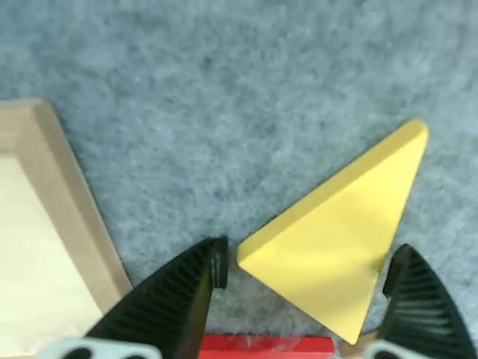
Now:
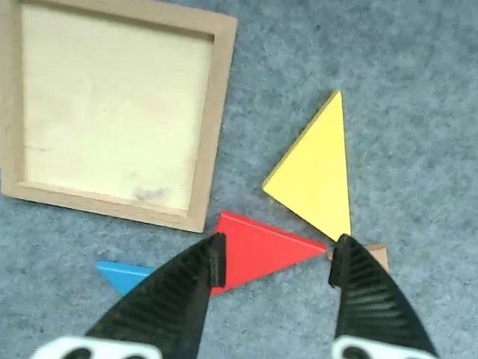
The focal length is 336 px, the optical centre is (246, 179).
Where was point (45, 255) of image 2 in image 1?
out of view
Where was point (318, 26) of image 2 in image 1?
[204, 61]
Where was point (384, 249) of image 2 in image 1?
hidden
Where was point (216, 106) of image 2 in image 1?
[86, 248]
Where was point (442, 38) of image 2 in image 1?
out of view
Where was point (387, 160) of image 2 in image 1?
[404, 227]
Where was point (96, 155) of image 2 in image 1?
out of view
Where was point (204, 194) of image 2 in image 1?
hidden
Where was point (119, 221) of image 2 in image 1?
out of view
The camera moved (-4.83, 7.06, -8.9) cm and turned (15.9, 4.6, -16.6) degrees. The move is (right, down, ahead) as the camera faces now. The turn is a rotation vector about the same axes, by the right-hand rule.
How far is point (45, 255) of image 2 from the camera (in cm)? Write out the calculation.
Same point in image 1: out of view, so can't triangulate
Depth ≈ 22.0 cm
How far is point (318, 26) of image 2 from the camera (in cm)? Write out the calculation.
Same point in image 1: (204, 61)
Lens distortion: small
Without the rotation = (204, 61) rotated by (-15.9, -4.6, 16.6) degrees = (201, 147)
Disparity in y = 147 - 26 = 121 px
Pixels from centre = 147 - 179 = -32 px
Depth = (focal length · move down - pixels from centre · move ahead) / disparity = (336 · 7.06 - (-32) · (-8.9)) / 121 = (2372.16 - 284.8) / 121 = 2087.36 / 121 = 17.3 cm
